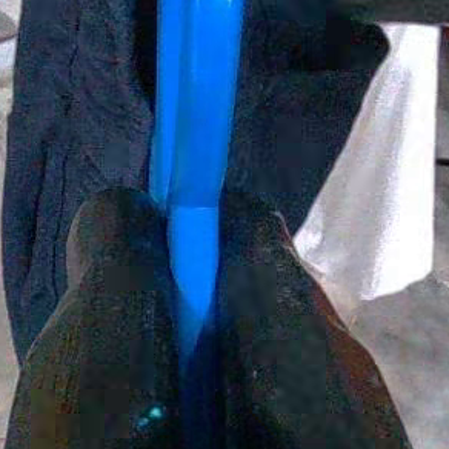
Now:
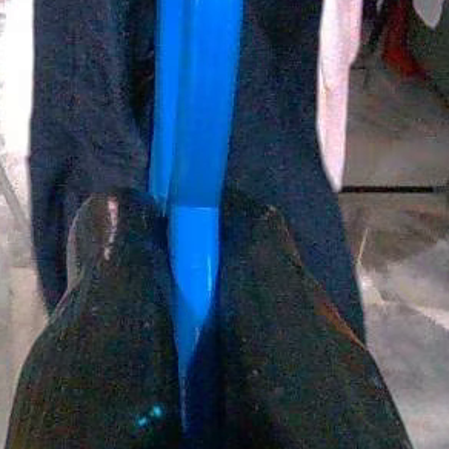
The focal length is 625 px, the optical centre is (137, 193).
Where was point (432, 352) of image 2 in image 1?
out of view
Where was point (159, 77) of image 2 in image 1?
on the gripper
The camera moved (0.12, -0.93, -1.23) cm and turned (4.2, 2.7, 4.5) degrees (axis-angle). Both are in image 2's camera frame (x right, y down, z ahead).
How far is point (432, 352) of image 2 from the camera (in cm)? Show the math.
Match in image 1: out of view, so can't triangulate
Depth ~ 105.6 cm
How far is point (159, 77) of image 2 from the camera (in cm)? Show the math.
Match in image 1: it moves with the camera, so can't triangulate
Depth ~ 11.1 cm
